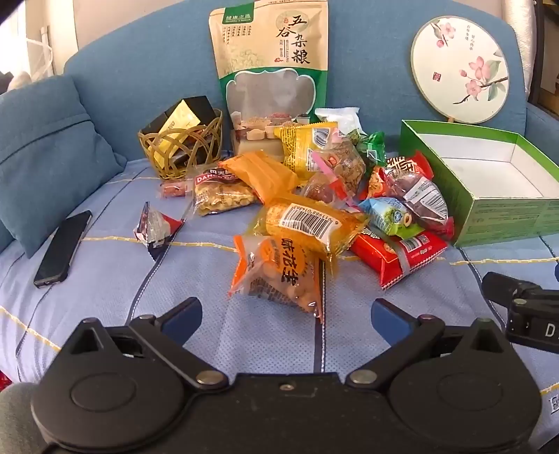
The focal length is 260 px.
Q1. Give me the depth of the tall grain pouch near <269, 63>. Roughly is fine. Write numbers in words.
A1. Three hundred eleven millimetres

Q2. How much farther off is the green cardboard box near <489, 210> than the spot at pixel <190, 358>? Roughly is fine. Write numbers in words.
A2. One hundred thirty-eight millimetres

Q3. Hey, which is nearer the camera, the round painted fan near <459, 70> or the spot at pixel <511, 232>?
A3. The spot at pixel <511, 232>

